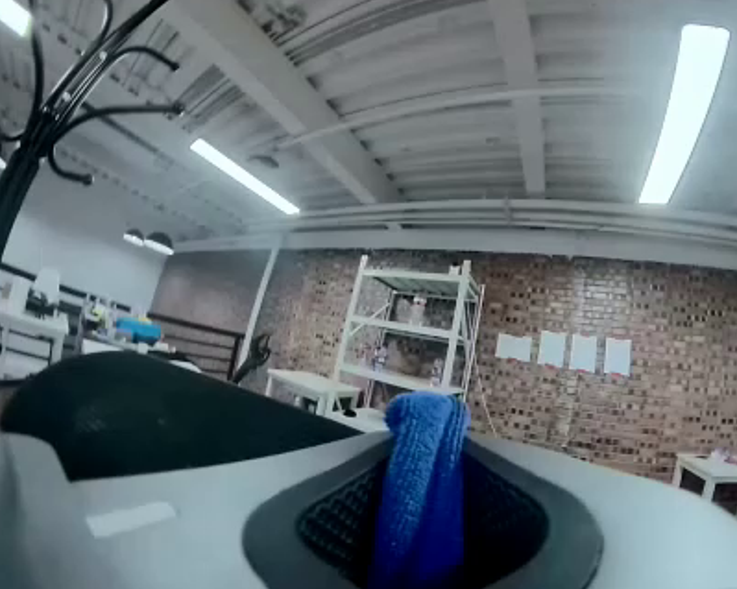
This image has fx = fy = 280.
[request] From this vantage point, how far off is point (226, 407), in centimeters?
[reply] 19.5 centimeters
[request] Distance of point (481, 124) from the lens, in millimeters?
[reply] 1821 millimeters
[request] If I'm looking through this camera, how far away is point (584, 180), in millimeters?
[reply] 1832 millimeters
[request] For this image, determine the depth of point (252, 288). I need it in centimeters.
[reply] 422.0 centimeters
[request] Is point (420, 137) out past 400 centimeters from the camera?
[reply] Nope
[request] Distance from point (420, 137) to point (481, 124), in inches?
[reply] 21.5 inches
